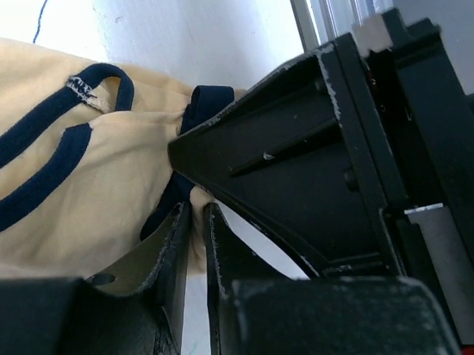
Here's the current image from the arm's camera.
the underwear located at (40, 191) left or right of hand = left
